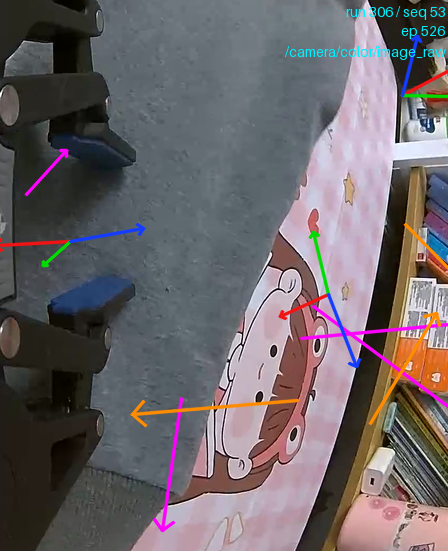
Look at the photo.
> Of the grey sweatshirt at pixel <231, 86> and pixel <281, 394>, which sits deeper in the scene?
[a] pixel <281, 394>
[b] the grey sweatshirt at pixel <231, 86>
a
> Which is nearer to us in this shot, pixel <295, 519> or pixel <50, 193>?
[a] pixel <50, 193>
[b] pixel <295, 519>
a
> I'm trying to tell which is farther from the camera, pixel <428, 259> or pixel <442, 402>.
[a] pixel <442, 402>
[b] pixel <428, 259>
b
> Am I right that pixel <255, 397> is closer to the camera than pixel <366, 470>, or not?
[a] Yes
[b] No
a
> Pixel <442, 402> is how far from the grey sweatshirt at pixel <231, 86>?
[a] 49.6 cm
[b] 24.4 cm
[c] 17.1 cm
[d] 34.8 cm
a
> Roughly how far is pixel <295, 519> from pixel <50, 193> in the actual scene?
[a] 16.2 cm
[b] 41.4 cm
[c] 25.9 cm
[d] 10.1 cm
b
